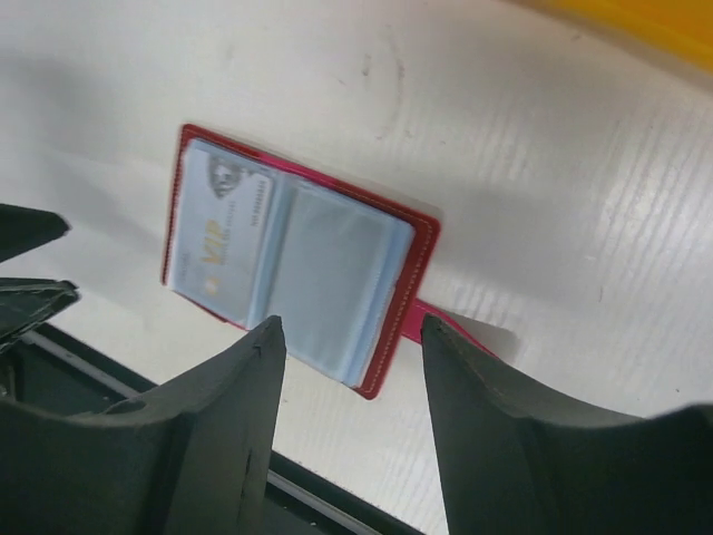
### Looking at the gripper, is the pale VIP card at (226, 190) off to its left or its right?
Left.

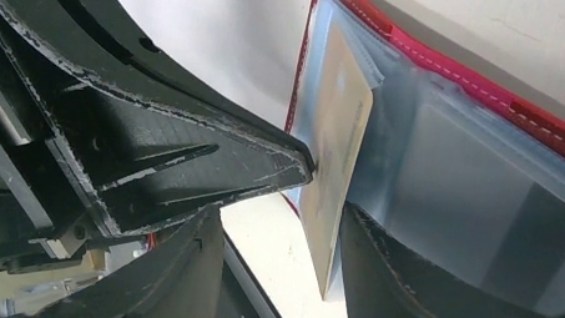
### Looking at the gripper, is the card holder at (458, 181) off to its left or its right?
Right.

